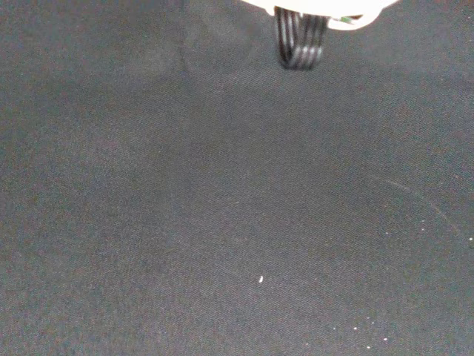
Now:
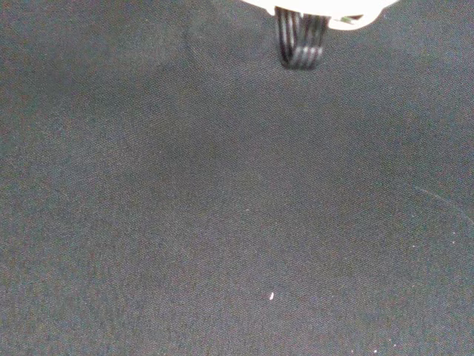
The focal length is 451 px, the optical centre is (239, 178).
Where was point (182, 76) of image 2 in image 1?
[178, 85]
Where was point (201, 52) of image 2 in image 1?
[194, 63]
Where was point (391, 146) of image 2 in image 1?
[364, 144]
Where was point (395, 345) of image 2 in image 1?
[373, 322]
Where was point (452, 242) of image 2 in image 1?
[422, 229]
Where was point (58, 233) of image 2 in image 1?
[69, 225]
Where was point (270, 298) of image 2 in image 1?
[260, 281]
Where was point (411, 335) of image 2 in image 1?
[387, 314]
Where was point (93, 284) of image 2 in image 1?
[100, 270]
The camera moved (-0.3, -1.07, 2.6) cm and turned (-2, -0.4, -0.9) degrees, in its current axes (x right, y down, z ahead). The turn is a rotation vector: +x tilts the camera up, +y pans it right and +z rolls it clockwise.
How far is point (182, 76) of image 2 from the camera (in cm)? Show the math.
Same point in image 1: (178, 85)
Lens distortion: small
Without the rotation = (178, 85) rotated by (2, 0.4, 0.9) degrees = (182, 68)
Shift in y = 68 − 76 = -8 px, too small to triangulate
Depth ≈ 20.8 cm
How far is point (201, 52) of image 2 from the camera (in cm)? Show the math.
Same point in image 1: (194, 63)
Lens distortion: small
Without the rotation = (194, 63) rotated by (2, 0.4, 0.9) degrees = (199, 45)
Shift in y = 45 − 52 = -7 px, too small to triangulate
Depth ≈ 20.8 cm
